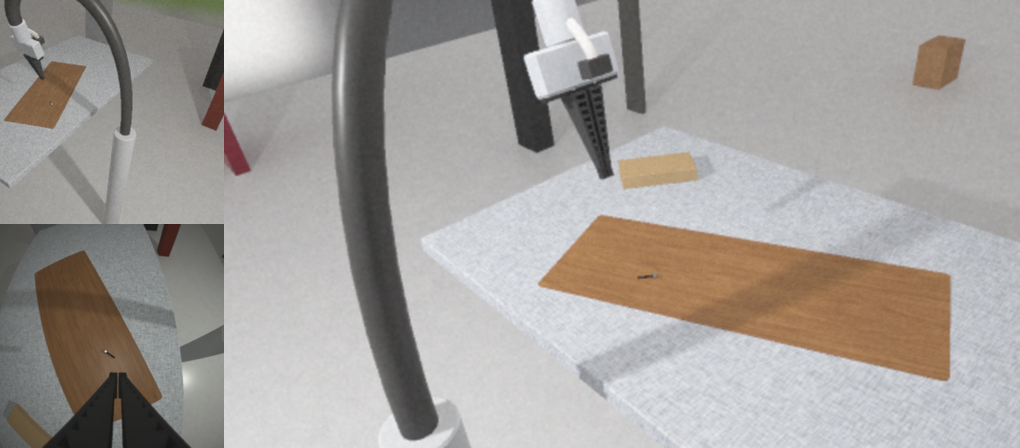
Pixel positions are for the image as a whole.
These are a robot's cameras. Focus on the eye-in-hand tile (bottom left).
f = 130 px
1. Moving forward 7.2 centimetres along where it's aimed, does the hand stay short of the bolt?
yes
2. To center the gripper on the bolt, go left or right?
left
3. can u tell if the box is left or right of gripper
left
